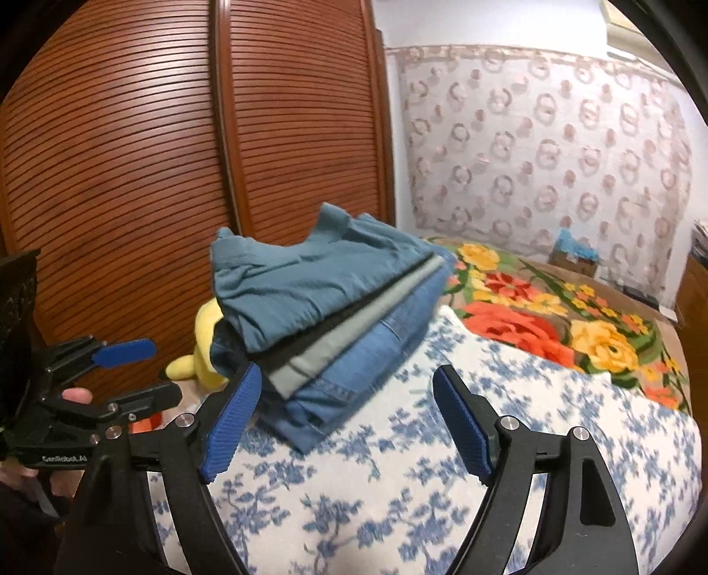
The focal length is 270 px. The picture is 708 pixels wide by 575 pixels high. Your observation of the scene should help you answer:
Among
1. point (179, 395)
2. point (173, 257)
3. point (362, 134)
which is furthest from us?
point (362, 134)

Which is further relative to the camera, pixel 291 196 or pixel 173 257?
pixel 291 196

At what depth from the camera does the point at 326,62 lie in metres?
0.725

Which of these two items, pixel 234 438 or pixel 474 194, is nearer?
pixel 234 438

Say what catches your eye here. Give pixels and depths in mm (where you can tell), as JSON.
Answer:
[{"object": "yellow plush toy", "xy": [206, 350]}, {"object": "flower-patterned blanket", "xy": [553, 319], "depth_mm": 738}, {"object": "blue-flowered bedspread", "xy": [413, 472], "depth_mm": 202}, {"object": "slatted wooden wardrobe doors", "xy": [177, 155], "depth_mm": 550}]

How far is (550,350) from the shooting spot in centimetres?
62.1

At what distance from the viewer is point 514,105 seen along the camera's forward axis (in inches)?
47.50

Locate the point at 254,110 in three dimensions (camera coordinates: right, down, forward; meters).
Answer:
(-0.270, -0.531, 0.630)

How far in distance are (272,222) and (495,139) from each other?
160.4cm

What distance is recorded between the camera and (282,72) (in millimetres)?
633

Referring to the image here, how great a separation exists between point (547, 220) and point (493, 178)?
479 mm

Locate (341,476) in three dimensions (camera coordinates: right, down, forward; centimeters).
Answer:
(-0.5, 16.5, 20.6)

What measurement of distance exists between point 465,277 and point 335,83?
908 millimetres

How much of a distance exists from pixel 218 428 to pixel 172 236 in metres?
0.718

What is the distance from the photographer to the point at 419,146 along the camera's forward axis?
182.5 cm

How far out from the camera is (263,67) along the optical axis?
0.583 m

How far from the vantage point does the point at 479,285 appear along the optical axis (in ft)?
3.182

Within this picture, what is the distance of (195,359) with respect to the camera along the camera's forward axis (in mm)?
552
